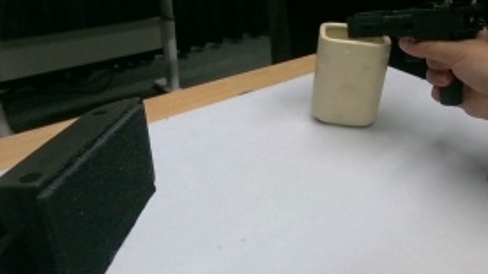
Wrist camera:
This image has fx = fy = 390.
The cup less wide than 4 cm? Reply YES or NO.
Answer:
NO
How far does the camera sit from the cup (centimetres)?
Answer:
approx. 43 cm
